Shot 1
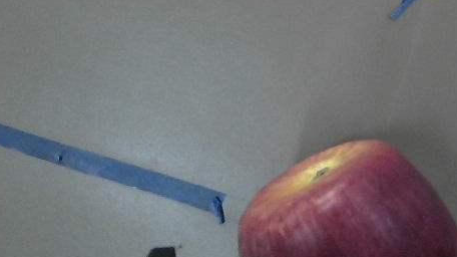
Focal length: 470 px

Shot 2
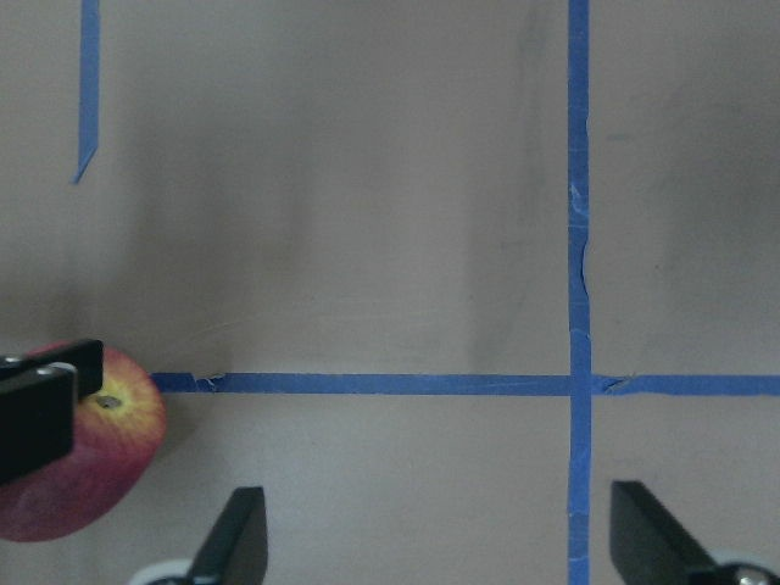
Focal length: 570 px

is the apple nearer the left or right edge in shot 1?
Right
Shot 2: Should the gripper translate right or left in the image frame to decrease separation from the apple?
Left
